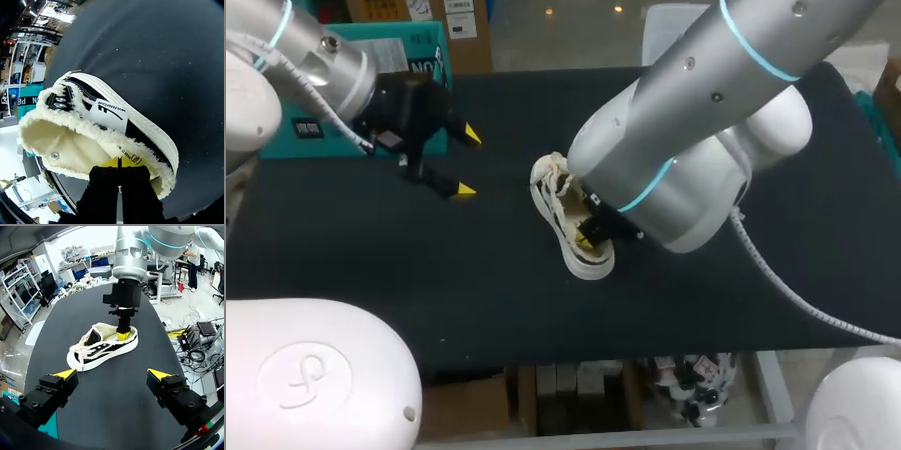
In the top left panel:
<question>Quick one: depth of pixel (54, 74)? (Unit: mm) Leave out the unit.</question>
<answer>306</answer>
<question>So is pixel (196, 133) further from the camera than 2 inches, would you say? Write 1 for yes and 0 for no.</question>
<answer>1</answer>
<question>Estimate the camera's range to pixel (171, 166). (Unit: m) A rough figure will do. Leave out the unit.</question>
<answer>0.06</answer>
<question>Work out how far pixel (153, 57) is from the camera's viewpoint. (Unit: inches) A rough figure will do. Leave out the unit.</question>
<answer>4</answer>
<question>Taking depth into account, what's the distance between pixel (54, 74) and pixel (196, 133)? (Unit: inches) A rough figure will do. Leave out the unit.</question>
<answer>16</answer>
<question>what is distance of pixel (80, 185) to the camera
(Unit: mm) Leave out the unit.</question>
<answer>252</answer>
